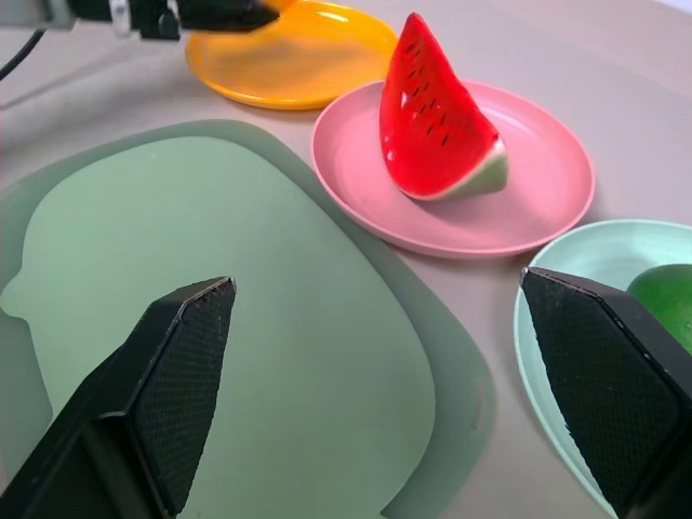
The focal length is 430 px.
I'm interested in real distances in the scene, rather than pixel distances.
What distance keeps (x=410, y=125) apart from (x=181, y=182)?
0.530ft

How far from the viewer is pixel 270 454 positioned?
0.611ft

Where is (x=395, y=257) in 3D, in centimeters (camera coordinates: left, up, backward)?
(-3.4, 0.1, -25.9)

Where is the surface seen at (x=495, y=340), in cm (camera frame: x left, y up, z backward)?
(-8.3, -4.3, -22.7)

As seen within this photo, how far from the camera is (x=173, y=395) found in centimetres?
6.8

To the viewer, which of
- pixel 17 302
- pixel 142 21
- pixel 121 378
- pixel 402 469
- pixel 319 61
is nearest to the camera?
pixel 121 378

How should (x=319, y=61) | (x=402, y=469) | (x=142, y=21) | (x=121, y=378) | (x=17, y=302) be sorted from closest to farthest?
(x=121, y=378) → (x=402, y=469) → (x=17, y=302) → (x=142, y=21) → (x=319, y=61)

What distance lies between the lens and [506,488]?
0.594ft

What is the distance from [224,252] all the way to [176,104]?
17.6 cm

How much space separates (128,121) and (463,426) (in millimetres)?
330

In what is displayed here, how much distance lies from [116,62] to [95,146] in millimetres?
132

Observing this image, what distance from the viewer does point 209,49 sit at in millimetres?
405

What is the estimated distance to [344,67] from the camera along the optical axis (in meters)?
0.395

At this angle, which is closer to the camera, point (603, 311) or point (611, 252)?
point (603, 311)

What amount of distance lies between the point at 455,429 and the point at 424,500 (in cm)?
3.4

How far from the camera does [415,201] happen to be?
28.5 cm

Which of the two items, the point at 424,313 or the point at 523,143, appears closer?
the point at 424,313

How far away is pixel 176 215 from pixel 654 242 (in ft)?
0.990

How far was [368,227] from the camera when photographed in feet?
0.852

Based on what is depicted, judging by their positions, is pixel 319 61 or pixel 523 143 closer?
pixel 523 143

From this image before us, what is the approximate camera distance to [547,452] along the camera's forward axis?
19.2 cm

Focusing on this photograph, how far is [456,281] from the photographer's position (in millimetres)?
251

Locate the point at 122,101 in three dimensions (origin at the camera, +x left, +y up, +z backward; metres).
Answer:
(0.185, 0.135, -0.362)
